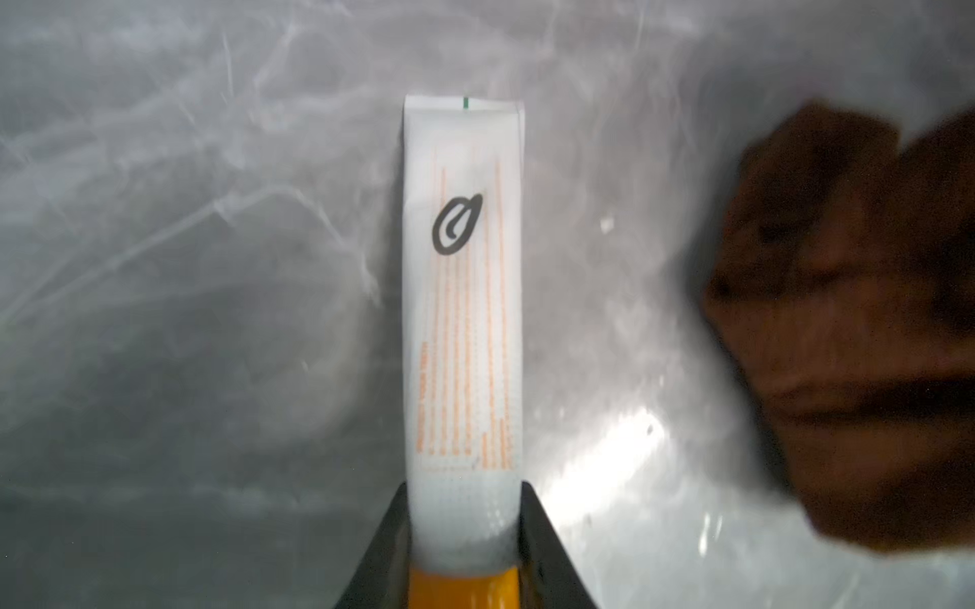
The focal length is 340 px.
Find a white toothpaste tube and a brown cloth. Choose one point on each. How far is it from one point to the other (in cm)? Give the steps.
White toothpaste tube: pixel (462, 136), depth ≈ 11.0 cm
Brown cloth: pixel (841, 293), depth ≈ 10.4 cm
Gap in the image plane ≈ 12.6 cm
Depth gap = 11.0 − 10.4 = 0.6 cm
Straight-line distance = √(gap in the image plane² + depth gap²) = √(12.6² + 0.6²) = 12.6 cm
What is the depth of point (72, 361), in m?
0.116
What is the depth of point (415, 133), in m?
0.111
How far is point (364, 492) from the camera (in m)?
0.117
